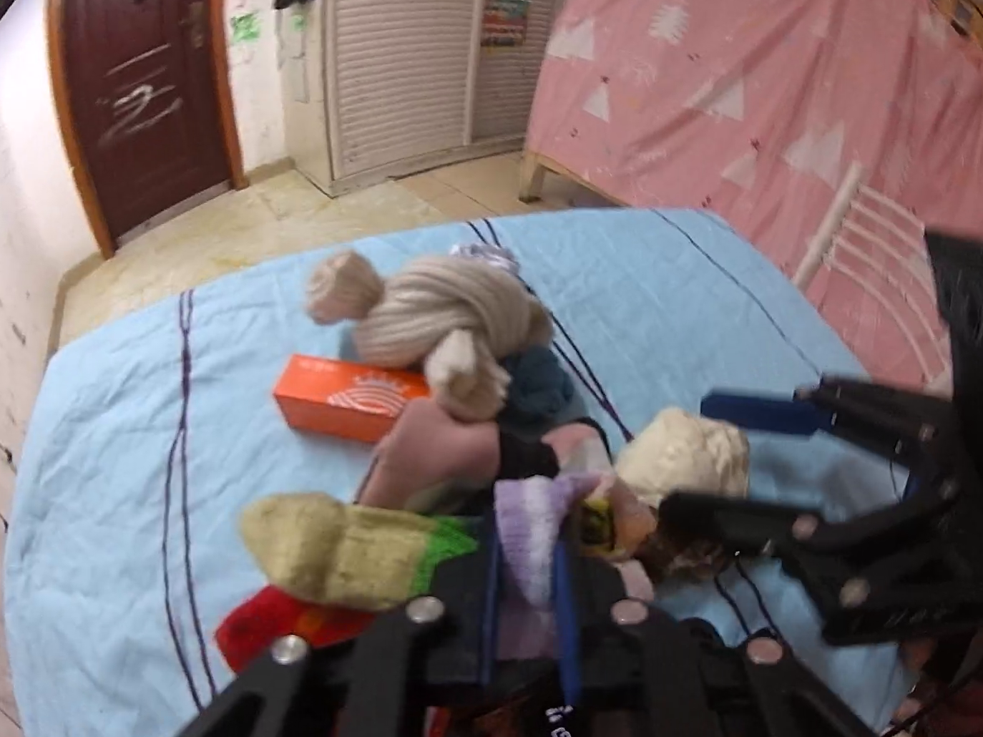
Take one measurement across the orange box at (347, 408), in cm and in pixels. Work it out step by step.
Physical size ~ 3.0 cm
Opposite edges: (343, 436), (356, 363)
Size in pixels = sqrt((356 - 343)**2 + (436 - 363)**2) = 74 px
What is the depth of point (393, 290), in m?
0.157
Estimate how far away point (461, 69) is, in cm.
157.0
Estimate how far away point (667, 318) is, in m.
0.254
